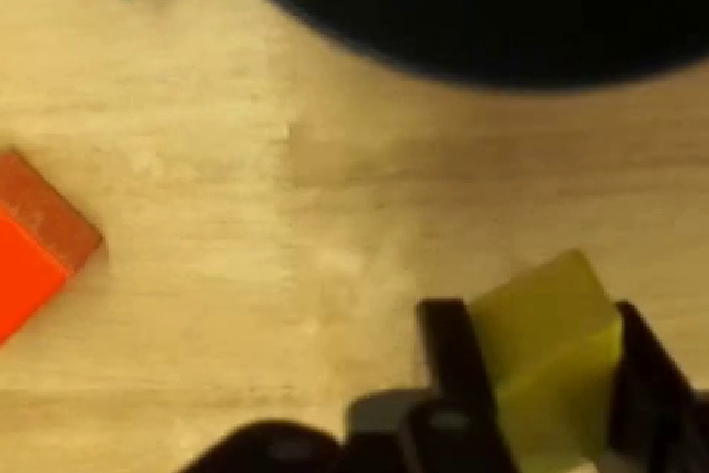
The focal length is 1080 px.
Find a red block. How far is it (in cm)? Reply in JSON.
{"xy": [0, 242], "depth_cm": 27.4}
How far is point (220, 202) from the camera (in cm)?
29.4
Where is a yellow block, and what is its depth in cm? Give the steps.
Position in the image: (544, 320)
Edge pixels: (517, 278), (597, 453)
Size in the image = √((597 - 517)² + (453 - 278)²) = 192 px
True size ≈ 2.8 cm
Distance = focal length · true size / size in the image = 1080 · 2.8 / 192 = 15.8 cm
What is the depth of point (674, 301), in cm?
29.5
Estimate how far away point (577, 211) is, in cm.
28.7
